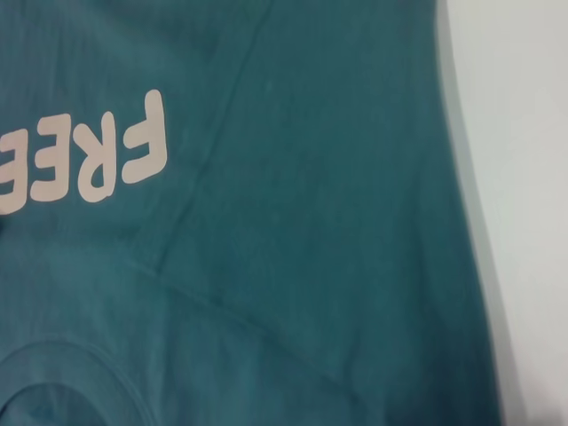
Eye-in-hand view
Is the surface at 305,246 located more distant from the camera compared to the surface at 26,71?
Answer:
No.
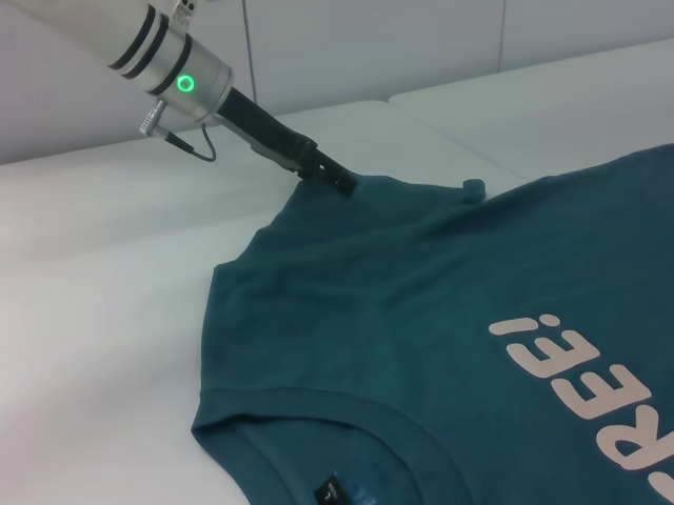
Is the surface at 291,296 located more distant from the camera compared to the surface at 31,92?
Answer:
No.
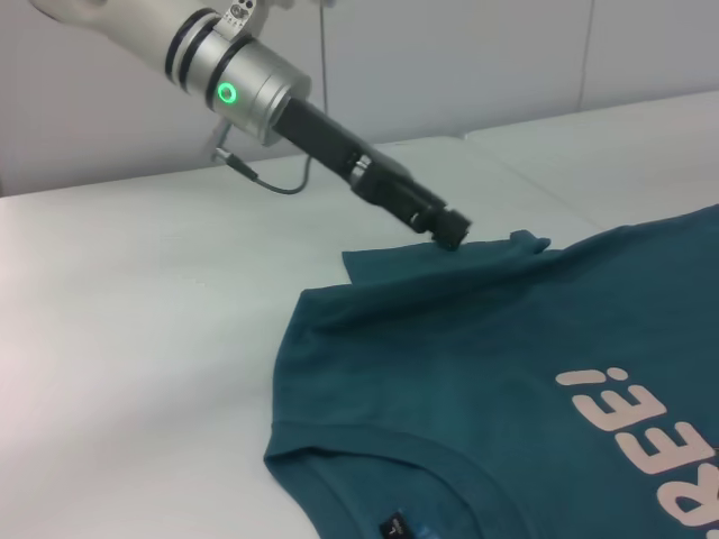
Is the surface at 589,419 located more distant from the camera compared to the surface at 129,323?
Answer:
No.
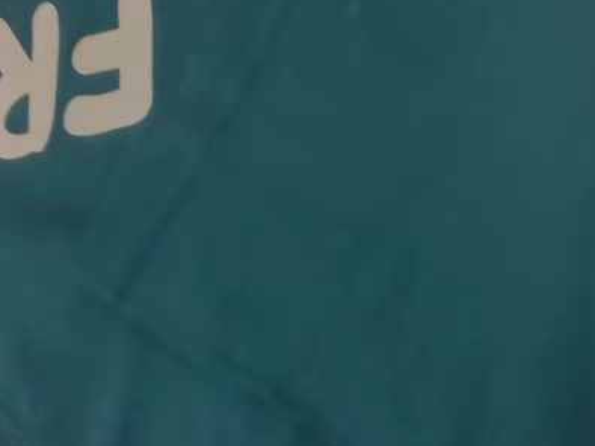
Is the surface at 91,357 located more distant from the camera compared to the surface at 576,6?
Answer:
Yes.
